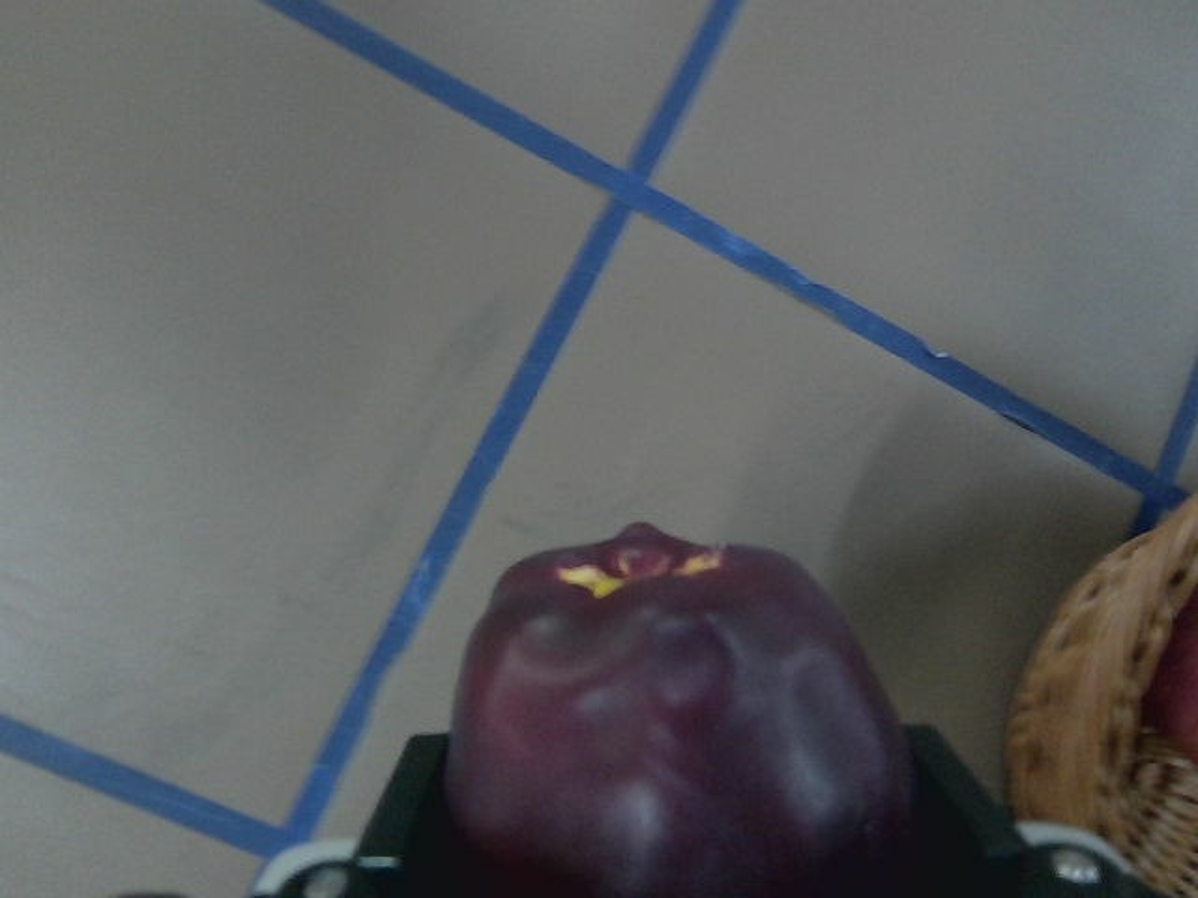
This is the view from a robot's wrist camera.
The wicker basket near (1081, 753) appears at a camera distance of 245 millimetres.
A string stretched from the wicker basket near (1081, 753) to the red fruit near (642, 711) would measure 177 millimetres.
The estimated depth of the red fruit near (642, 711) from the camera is 132 millimetres.
